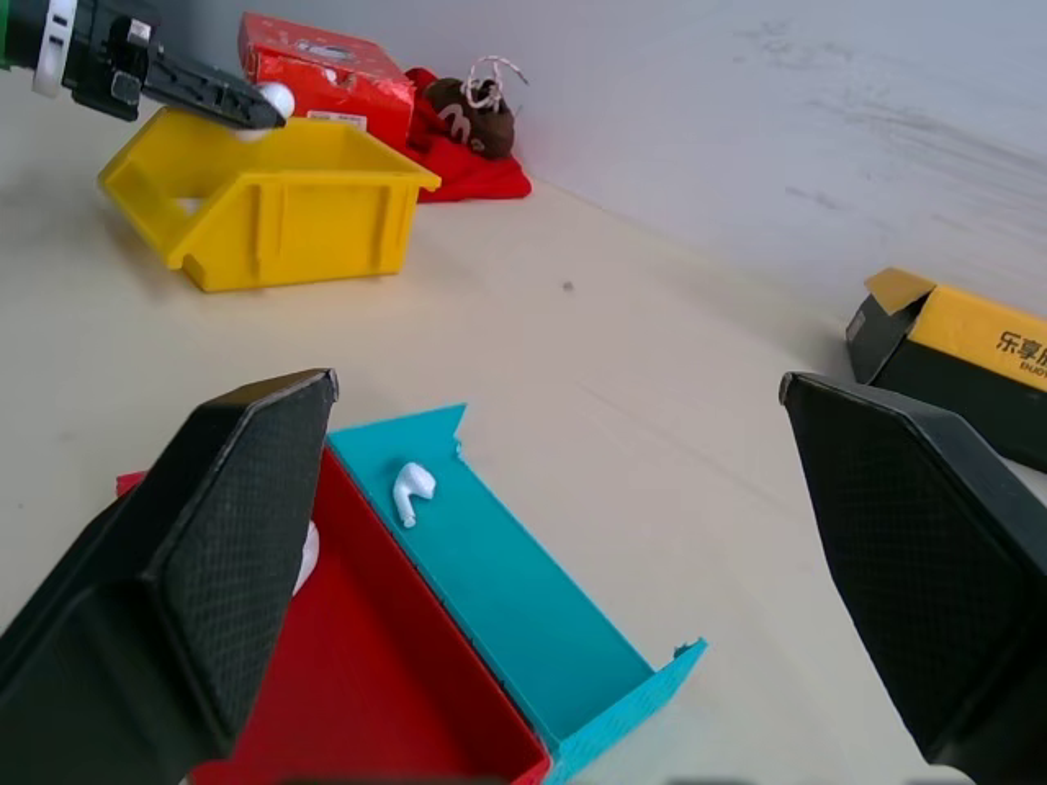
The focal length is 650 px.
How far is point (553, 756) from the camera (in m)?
0.183
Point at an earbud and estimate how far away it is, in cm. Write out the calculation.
Location: (416, 481)
Endpoints: (397, 512), (425, 470)
Apparent size = √((425 − 397)² + (512 − 470)²) = 50 px
True size ≈ 2.3 cm
Distance = focal length × true size / apparent size = 650 × 2.3 / 50 = 29.9 cm
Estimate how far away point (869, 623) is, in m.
0.077
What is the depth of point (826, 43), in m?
0.677
